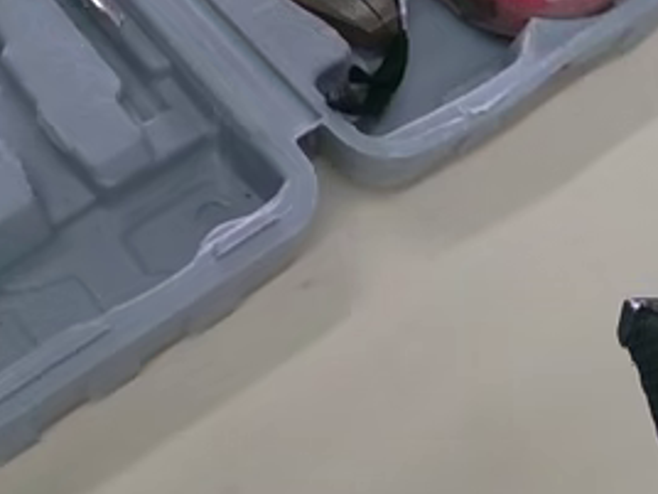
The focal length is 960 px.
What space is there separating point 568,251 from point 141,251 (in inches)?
3.78

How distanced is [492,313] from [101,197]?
0.090 metres

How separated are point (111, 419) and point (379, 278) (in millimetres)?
67

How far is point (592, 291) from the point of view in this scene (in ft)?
0.729

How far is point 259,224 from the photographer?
0.659 feet

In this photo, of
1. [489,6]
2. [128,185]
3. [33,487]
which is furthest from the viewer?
[489,6]

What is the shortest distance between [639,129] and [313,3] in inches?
3.32

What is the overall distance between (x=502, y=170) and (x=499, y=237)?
0.060 ft

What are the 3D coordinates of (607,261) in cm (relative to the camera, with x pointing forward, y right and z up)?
(22.6, 6.2, -0.3)

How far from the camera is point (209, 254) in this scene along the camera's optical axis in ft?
0.652

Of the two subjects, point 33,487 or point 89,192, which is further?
point 89,192

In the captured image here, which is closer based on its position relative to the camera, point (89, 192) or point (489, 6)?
point (89, 192)

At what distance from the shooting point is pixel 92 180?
21.3 cm

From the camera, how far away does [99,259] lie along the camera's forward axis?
0.209m

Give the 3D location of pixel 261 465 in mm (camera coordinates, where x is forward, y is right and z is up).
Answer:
(199, -14, -45)

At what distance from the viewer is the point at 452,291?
221mm

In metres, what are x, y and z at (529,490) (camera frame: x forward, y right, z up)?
(0.201, 0.040, -0.049)

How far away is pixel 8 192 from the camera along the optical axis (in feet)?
0.675

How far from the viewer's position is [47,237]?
209 mm

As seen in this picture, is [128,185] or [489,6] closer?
[128,185]

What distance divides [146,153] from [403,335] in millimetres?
70

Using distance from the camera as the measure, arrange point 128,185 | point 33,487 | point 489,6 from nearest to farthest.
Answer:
point 33,487, point 128,185, point 489,6

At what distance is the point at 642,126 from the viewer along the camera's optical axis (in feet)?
0.803
